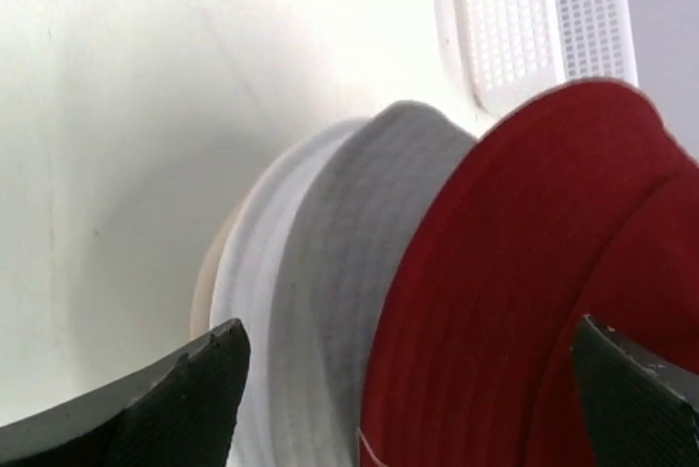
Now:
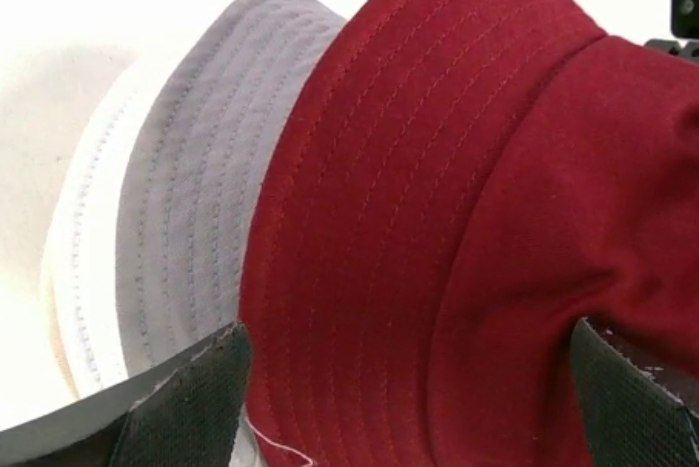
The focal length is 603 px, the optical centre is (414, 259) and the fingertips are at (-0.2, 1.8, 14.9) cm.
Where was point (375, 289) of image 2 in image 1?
[503, 320]
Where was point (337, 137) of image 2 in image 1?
[487, 197]
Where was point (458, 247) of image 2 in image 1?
[577, 296]
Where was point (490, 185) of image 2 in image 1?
[610, 249]
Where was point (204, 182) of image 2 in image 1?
[361, 221]
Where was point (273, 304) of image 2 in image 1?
[408, 324]
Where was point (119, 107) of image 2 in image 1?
[299, 158]
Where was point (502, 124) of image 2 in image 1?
[623, 206]
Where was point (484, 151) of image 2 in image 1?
[606, 224]
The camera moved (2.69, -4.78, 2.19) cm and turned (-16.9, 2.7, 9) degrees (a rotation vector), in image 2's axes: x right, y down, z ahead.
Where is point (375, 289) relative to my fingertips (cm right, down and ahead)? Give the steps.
Match in image 1: (503, 320)
Lens distortion: small
Corrected for the turn = (503, 320) rotated by (16.9, -2.7, -9) degrees = (470, 129)
Disparity in y = 129 - 289 = -160 px
Pixels from centre = 129 - 259 = -130 px
Depth = (focal length · move down - pixels from centre · move ahead) / disparity = (603 · (-4.78) - (-130) · 2.19) / (-160) = (-2882.34 - (-284.7)) / (-160) = -2597.64 / (-160) = 16.2 cm
Right of the camera = (x - centre x) · depth / focal length = (375 - 414) · 16.2 / 603 = -1.0 cm
Down from the camera = (y - centre y) · depth / focal length = (289 - 259) · 16.2 / 603 = 0.8 cm
Offset = (right, down, depth) - fingertips = (-1.0, 0.8, 16.2) - (-0.2, 1.8, 14.9) = (-0.8, -1.0, 1.3) cm
Between the fingers? no
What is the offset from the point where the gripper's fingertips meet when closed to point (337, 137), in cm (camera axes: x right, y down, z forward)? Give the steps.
Match in image 1: (487, 197)
Lens distortion: small
Corrected for the turn = (487, 197) rotated by (16.9, -2.7, -9) degrees = (437, -2)
Disparity in y = -2 - 137 = -139 px
Pixels from centre = -2 - 259 = -261 px
Depth = (focal length · move down - pixels from centre · move ahead) / disparity = (603 · (-4.78) - (-261) · 2.19) / (-139) = (-2882.34 - (-571.59)) / (-139) = -2310.75 / (-139) = 16.6 cm
Right of the camera = (x - centre x) · depth / focal length = (337 - 414) · 16.6 / 603 = -2.1 cm
Down from the camera = (y - centre y) · depth / focal length = (137 - 259) · 16.6 / 603 = -3.4 cm
Offset = (right, down, depth) - fingertips = (-2.1, -3.4, 16.6) - (-0.2, 1.8, 14.9) = (-1.9, -5.2, 1.7) cm
Between the fingers? no
